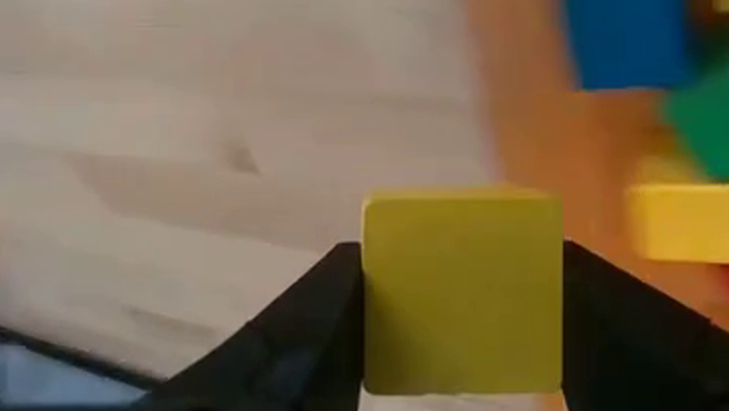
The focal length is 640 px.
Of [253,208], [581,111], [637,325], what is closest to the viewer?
[637,325]

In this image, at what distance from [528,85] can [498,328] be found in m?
0.140

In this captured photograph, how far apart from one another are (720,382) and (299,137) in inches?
9.30

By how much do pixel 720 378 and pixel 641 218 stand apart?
13.5cm

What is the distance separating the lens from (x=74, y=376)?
2.033ft

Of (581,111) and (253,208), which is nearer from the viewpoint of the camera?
(581,111)

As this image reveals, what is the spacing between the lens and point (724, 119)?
0.157m

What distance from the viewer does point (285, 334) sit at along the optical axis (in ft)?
0.234

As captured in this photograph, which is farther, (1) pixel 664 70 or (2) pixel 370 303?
(1) pixel 664 70

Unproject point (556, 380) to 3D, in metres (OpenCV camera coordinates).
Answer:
(0.028, 0.025, 0.092)

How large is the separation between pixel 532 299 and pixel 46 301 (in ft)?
1.810

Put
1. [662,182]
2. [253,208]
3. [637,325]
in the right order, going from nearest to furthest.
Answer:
[637,325] < [662,182] < [253,208]

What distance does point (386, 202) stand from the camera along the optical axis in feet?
0.299

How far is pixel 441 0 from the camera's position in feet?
0.681

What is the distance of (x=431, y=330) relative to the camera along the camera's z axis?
0.302ft

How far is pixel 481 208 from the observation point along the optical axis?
90 mm

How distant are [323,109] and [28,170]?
24.9 centimetres

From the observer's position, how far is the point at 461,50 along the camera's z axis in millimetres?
217

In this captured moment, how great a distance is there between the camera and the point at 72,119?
0.356m

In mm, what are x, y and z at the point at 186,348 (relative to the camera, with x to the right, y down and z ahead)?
(-130, 105, 489)

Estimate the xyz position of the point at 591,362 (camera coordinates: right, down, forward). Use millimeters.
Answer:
(31, 22, 88)

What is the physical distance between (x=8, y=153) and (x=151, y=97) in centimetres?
16.0

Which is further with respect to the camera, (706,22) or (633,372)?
(706,22)
